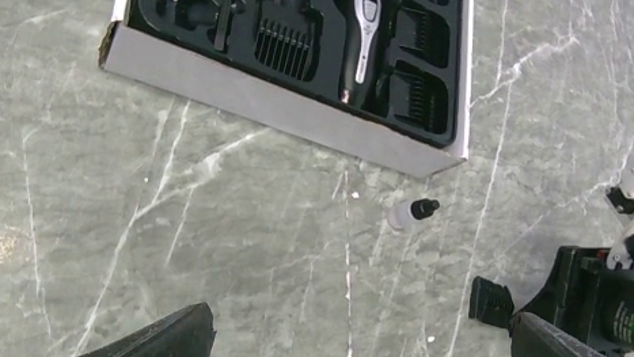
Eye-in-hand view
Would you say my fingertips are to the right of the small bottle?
Nope.
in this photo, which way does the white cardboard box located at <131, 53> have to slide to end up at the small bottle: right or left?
Right.
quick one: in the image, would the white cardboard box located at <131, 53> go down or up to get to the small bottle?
Down.
